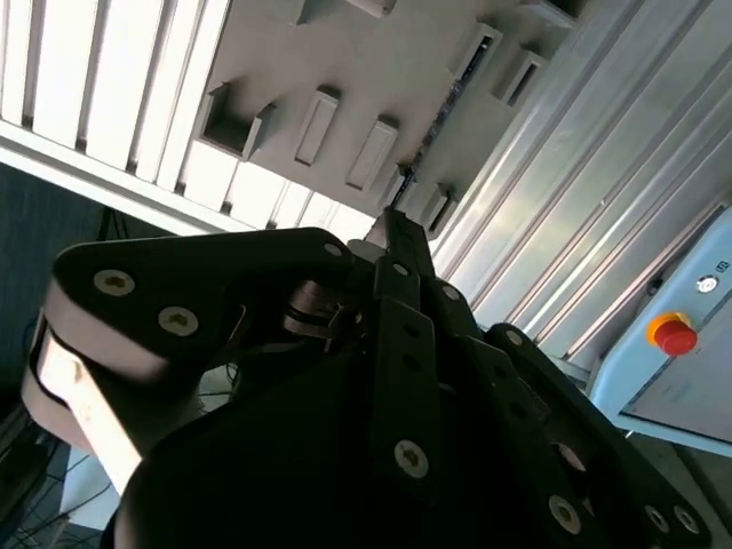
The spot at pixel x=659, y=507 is 29.4 centimeters above the table.
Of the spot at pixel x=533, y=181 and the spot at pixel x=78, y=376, the spot at pixel x=78, y=376 is higher.
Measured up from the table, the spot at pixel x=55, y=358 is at 28.6 centimeters.
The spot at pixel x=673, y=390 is 3.7 centimeters above the table.
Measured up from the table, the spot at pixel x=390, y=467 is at 30.3 centimeters.
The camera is 34.3 centimeters above the table.
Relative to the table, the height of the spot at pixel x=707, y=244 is 3.4 centimeters.
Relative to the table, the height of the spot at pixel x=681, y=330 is 5.4 centimeters.
